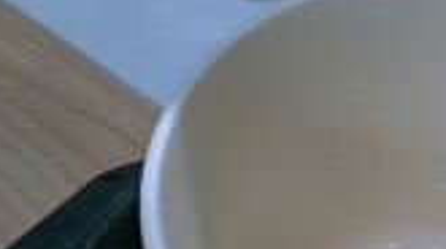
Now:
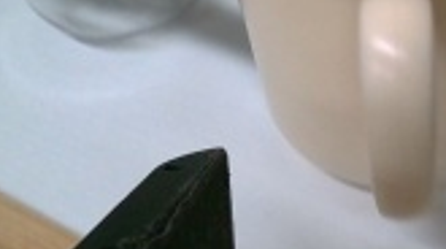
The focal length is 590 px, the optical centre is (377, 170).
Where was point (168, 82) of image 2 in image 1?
hidden
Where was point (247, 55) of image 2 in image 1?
hidden
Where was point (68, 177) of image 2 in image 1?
hidden
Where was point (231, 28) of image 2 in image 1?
out of view
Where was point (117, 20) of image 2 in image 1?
out of view
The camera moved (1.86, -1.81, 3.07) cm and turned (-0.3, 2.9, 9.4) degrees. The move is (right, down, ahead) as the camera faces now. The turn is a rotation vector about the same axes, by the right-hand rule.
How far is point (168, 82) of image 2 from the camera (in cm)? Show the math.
Match in image 1: hidden, so can't triangulate
Depth by eye ≈ 19.9 cm
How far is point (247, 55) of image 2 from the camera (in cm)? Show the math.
Match in image 1: hidden, so can't triangulate
Depth by eye ≈ 20.3 cm
